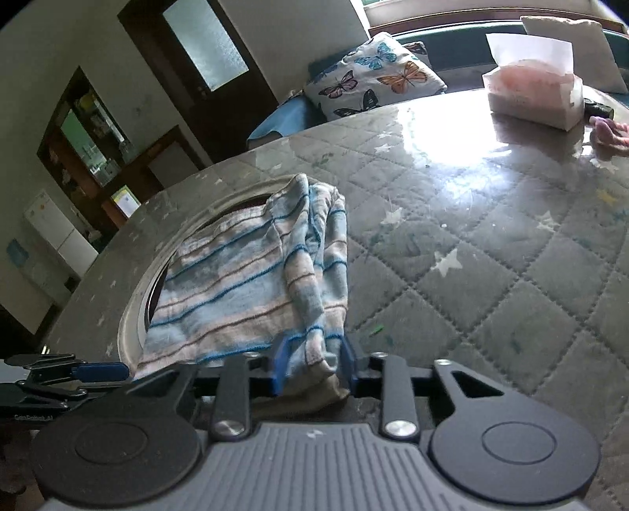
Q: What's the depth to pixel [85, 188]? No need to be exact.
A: approximately 336cm
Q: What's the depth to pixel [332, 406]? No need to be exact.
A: approximately 14cm
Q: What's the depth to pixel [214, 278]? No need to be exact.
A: approximately 25cm
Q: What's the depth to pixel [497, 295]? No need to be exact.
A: approximately 15cm
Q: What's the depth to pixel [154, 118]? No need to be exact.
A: approximately 214cm
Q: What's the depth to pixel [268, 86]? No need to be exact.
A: approximately 178cm
